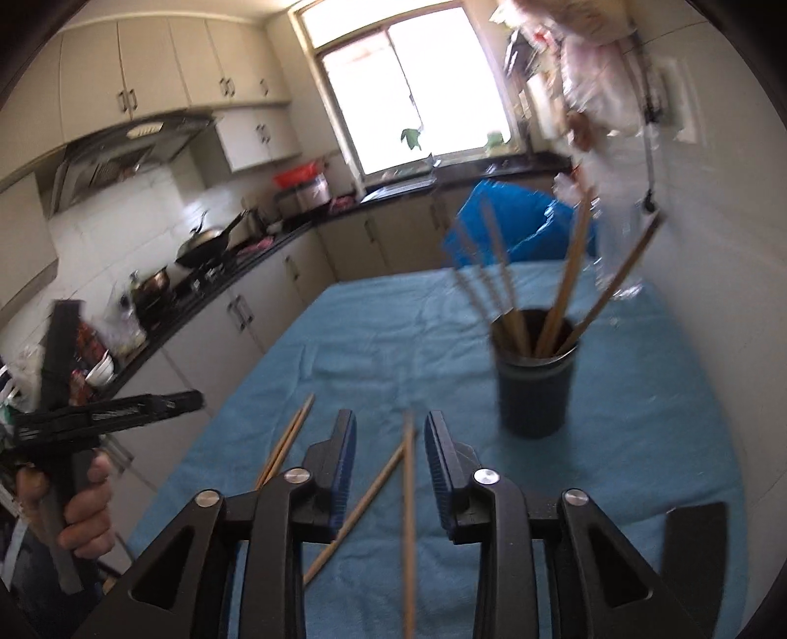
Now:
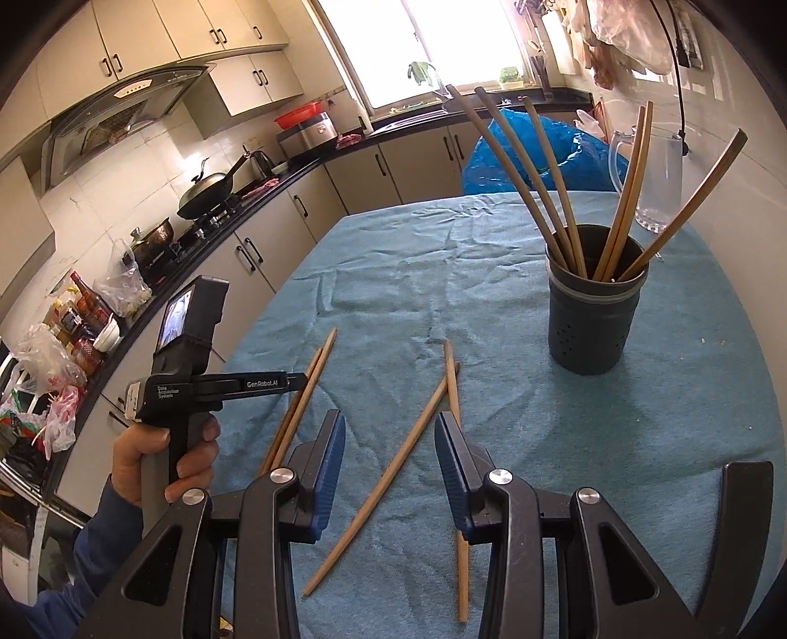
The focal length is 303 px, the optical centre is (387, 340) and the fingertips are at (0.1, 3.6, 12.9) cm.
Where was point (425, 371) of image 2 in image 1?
[387, 436]
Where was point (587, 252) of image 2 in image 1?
[529, 332]
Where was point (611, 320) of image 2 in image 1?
[550, 390]
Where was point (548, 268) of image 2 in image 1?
[493, 348]
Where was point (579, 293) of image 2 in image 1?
[520, 369]
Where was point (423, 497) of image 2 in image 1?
[379, 540]
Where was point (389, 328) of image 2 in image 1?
[360, 396]
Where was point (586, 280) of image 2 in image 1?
[525, 358]
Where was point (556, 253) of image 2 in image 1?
[498, 337]
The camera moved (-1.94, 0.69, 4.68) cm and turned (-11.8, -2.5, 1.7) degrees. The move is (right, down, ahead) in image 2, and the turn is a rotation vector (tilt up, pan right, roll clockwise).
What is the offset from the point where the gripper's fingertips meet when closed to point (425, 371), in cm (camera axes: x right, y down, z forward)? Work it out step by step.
In image 1: (387, 436)
Lens distortion: small
With the camera's turn undone = (387, 436) rotated by (11.8, 2.5, -1.7) degrees = (402, 371)
Parallax in x = 402 - 425 = -23 px
Pixels from centre = 402 - 387 = 15 px
Depth = (focal length * move right - pixels from centre * move ahead) / parallax = (303 * (-1.94) - 15 * 4.68) / (-23) = (-587.82 - 70.2) / (-23) = -658.02 / (-23) = 28.6 cm
Right of the camera = (x - centre x) * depth / focal length = (425 - 387) * 28.6 / 303 = 3.6 cm
Down from the camera = (y - centre y) * depth / focal length = (371 - 340) * 28.6 / 303 = 2.9 cm
From the fingertips = (right, down, depth) - fingertips = (3.6, 2.9, 28.6) - (0.1, 3.6, 12.9) = (3.5, -0.7, 15.7) cm
If I closed now, would that point be between the fingertips? no
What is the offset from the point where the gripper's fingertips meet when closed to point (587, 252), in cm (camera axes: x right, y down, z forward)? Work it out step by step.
In image 1: (529, 332)
Lens distortion: too large to triangulate
Depth ≈ 19.9 cm
Right of the camera ≈ 16.2 cm
Down from the camera ≈ -7.1 cm
From the fingertips = (right, down, depth) - fingertips = (16.2, -7.1, 19.9) - (0.1, 3.6, 12.9) = (16.1, -10.7, 7.0) cm
If I closed now, would that point be between the fingertips? no
